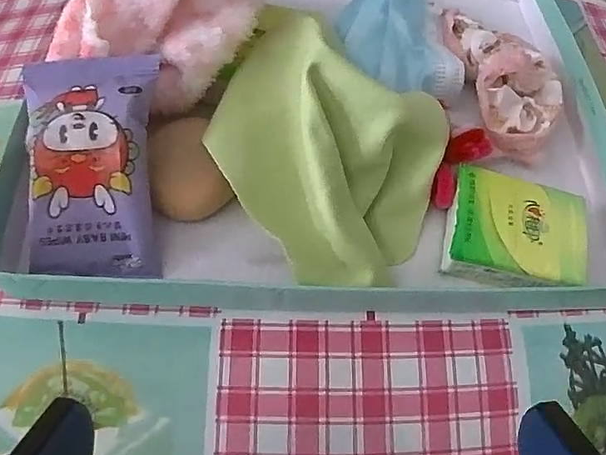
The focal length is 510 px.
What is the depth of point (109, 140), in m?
0.190
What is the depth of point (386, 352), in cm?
20.3
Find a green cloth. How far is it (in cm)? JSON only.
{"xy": [331, 159], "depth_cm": 19.8}
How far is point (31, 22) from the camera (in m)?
0.290
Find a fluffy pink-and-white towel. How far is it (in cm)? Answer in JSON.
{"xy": [183, 1], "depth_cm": 19.5}
